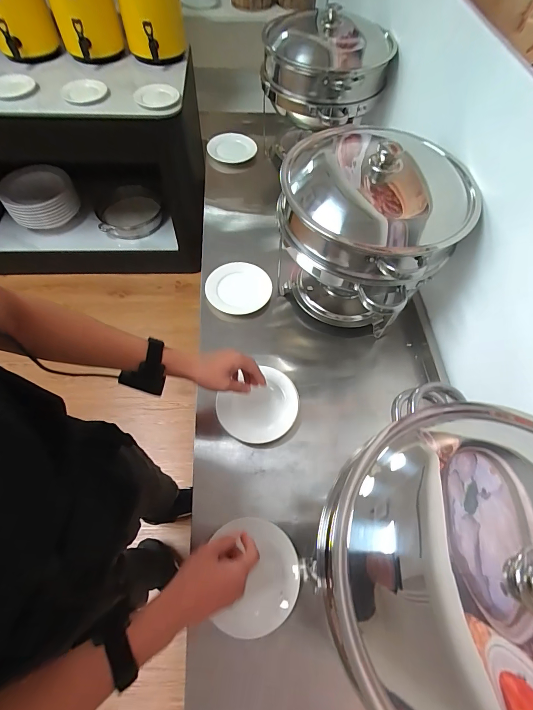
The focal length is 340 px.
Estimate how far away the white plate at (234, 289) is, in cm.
80.6
